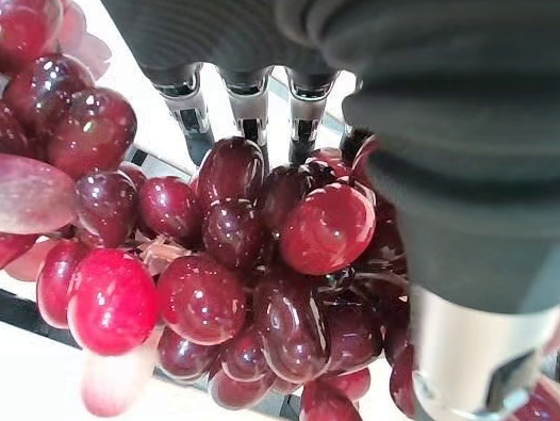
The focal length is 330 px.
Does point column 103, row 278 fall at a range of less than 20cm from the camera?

Yes

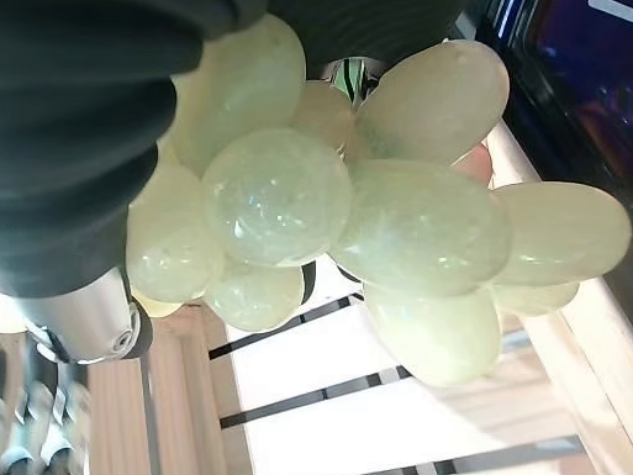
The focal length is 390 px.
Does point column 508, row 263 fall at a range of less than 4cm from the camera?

No

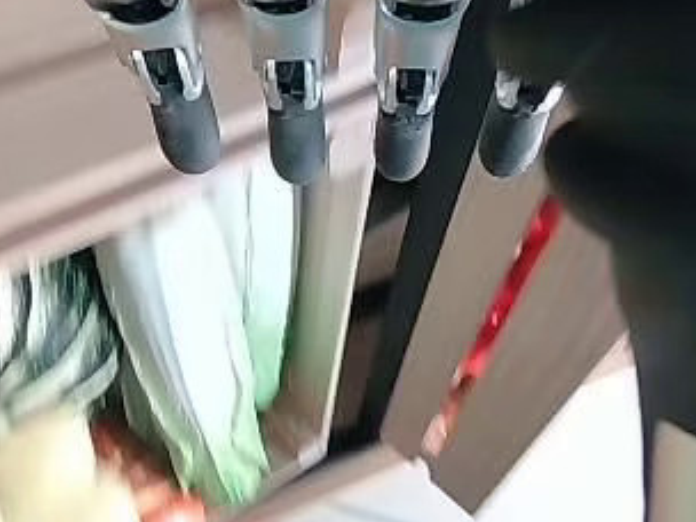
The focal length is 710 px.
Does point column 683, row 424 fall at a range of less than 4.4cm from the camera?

No

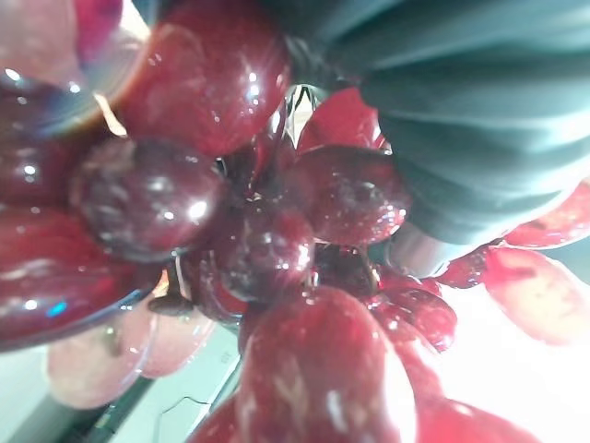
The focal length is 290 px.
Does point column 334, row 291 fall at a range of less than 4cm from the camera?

No

